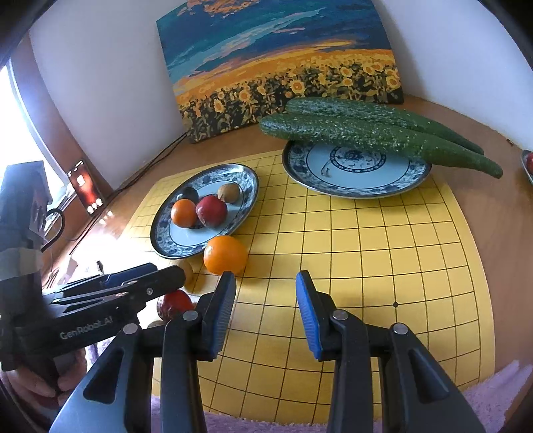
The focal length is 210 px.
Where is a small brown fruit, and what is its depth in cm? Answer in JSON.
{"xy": [230, 191], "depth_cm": 21.1}
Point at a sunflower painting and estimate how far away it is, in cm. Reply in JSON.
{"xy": [237, 59], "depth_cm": 31.8}
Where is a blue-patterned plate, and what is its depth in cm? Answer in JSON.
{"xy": [328, 169], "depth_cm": 21.1}
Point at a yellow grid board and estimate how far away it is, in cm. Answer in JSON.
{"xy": [406, 250], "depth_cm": 13.1}
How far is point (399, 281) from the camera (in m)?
0.119
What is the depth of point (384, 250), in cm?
13.8
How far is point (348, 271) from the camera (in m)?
0.139
